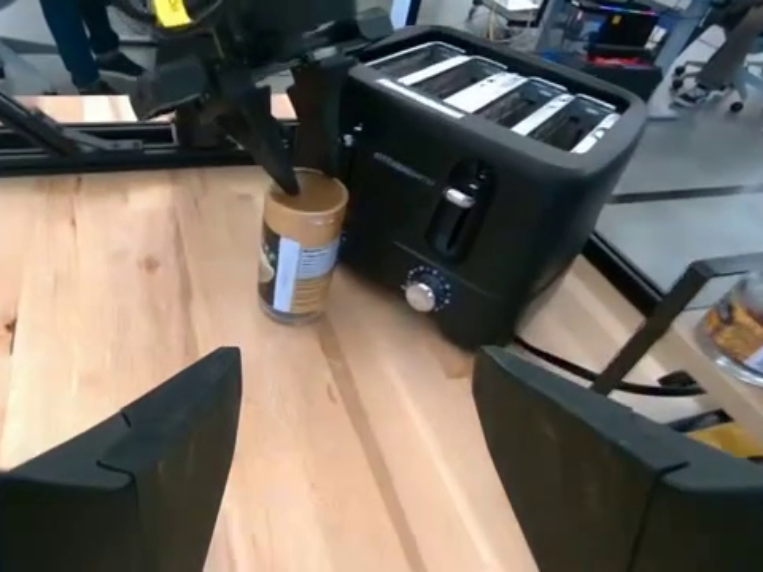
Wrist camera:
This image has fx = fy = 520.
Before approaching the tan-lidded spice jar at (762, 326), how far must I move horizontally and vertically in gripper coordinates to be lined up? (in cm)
18.0 right and 3.7 down
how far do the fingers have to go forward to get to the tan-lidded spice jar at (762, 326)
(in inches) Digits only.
4.0
